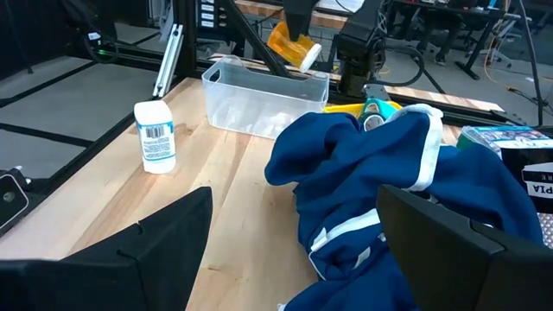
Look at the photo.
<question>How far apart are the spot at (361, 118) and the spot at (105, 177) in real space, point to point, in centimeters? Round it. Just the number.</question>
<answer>35</answer>
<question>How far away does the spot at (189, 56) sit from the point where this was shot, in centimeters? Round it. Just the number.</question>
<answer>59</answer>
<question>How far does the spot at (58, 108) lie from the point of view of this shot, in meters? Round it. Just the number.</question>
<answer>1.89</answer>
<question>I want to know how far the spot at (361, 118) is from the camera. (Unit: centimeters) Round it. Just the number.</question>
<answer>40</answer>
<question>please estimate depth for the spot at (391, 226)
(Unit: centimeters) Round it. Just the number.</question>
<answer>10</answer>
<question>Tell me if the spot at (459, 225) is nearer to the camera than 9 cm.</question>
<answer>yes</answer>
